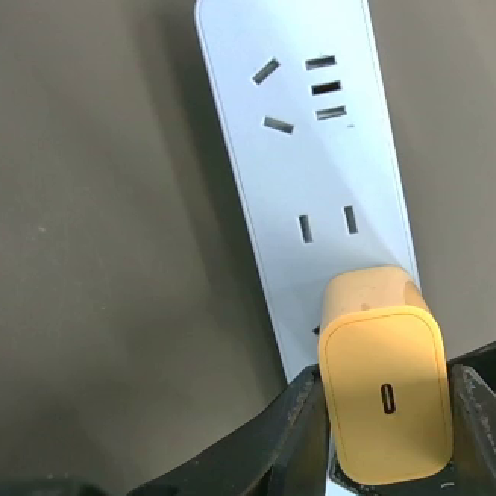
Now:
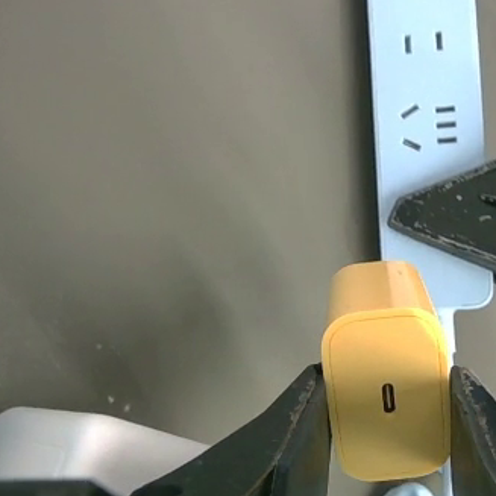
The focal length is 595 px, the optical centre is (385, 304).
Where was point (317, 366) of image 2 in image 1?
on the gripper
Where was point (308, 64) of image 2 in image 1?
hidden
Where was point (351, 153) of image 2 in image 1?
hidden
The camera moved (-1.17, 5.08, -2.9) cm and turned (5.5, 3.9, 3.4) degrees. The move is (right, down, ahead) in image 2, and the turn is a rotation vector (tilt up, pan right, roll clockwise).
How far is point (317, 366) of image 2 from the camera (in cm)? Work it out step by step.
Same point in image 1: it moves with the camera, so can't triangulate
Estimated depth ≈ 14.2 cm
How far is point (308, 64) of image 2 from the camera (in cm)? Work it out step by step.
Same point in image 1: hidden, so can't triangulate
Estimated depth ≈ 23.5 cm
